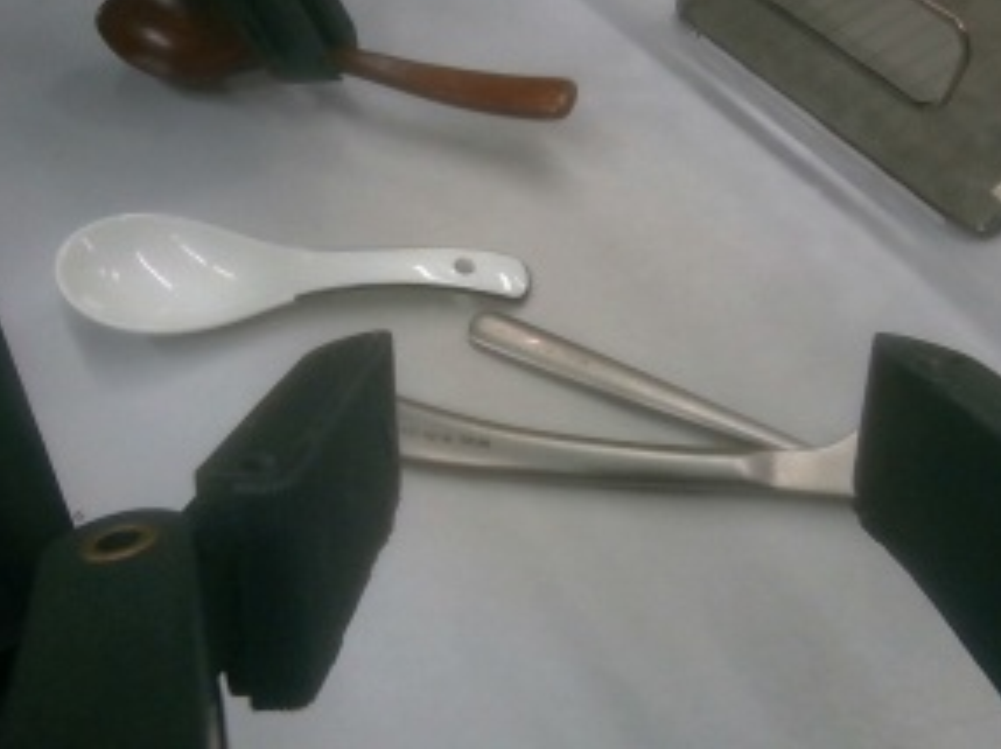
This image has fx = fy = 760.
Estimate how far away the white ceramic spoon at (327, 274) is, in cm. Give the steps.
Actual size ≈ 13.5 cm
Endpoints: (54, 274), (530, 274)
Apparent size = 530 − 54 = 476 px
Depth = focal length × actual size / apparent size = 760 × 13.5 / 476 = 21.6 cm
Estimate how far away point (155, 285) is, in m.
0.221
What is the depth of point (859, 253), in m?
0.244
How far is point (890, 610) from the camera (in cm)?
18.7
